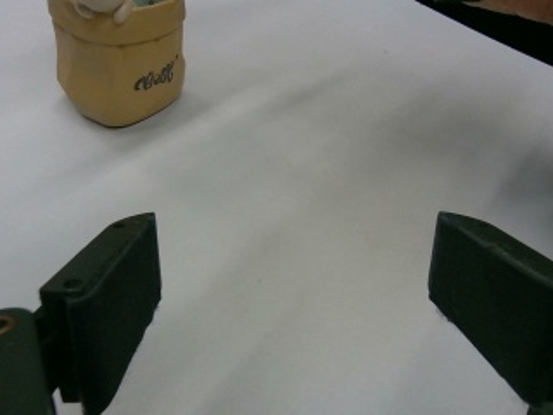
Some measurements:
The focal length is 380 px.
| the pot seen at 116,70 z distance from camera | 21.7cm |
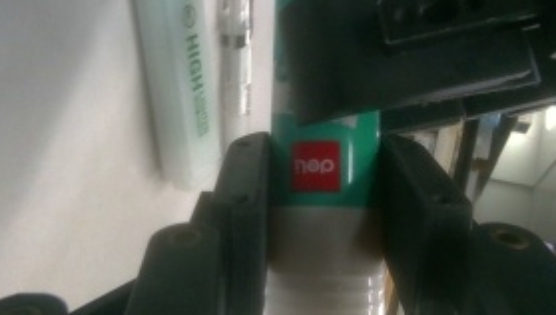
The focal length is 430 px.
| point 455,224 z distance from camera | 6.2cm |
